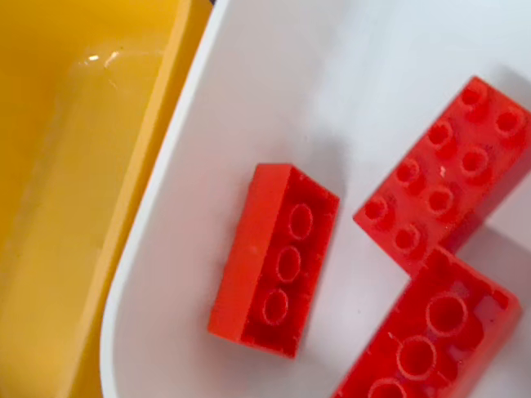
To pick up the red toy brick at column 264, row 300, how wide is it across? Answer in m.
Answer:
0.034
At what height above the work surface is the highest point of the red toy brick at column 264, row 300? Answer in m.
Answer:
0.036
